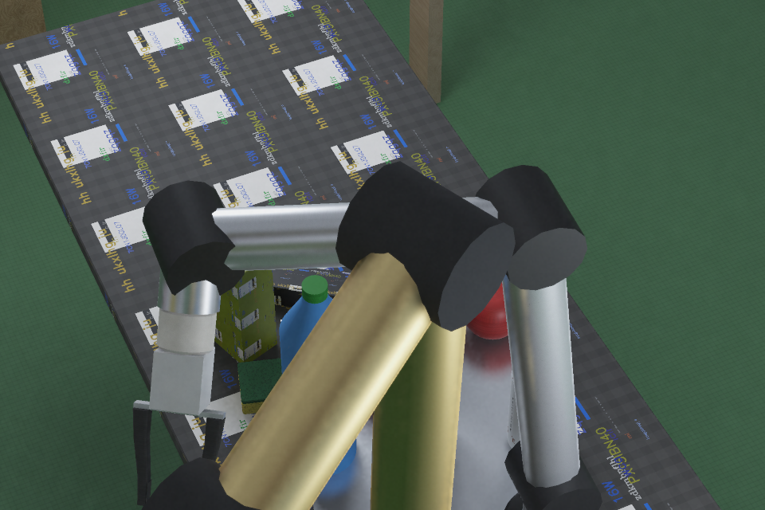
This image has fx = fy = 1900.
The range from the camera to point (476, 94) is 4.02 m.
For point (629, 269) versus point (160, 221), the deeper object is point (629, 269).
The distance from the camera to point (565, 476) is 2.17 m.
The distance between the camera and point (137, 221) comes out to 2.67 m.
Point (480, 170) lies at roughly 2.74 m from the camera.
